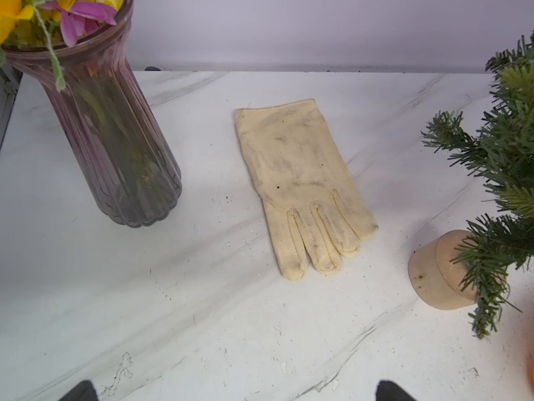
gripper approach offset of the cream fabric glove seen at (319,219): 10.4 inches
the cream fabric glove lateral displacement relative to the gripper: right 4.0 inches
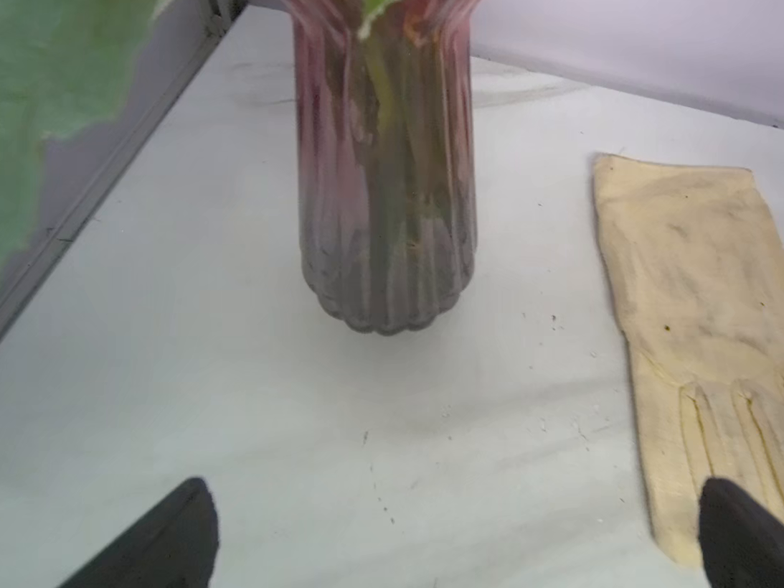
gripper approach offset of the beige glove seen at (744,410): 5.6 inches
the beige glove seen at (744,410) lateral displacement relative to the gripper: right 6.4 inches
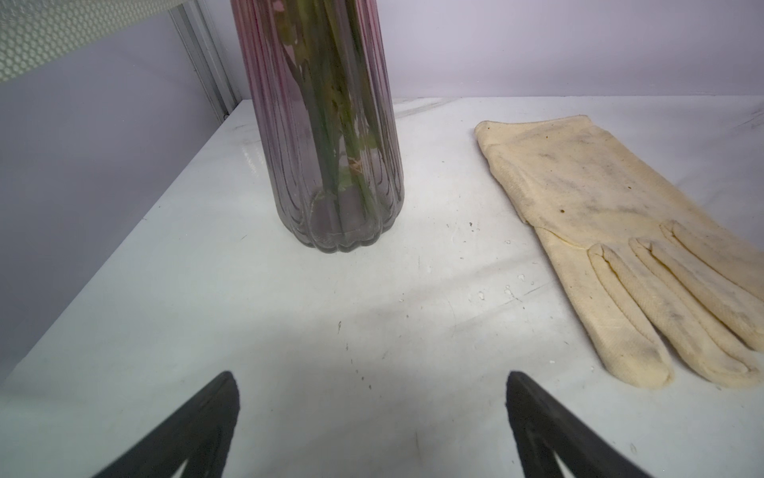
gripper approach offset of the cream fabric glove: 3.7 inches
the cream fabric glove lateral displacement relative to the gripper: right 7.3 inches
